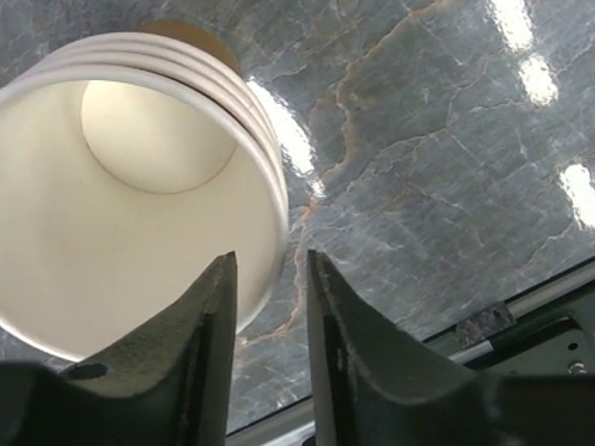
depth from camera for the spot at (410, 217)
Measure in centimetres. Depth: 30.1 cm.
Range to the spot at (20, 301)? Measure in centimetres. 15.2 cm or so.
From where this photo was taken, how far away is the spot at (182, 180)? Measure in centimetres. About 22.5 cm from the camera.
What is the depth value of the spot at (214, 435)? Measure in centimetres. Depth: 10.8 cm.
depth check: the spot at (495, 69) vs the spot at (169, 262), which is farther Probably the spot at (495, 69).
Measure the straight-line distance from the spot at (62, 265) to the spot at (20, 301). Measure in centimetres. Around 2.2 cm.
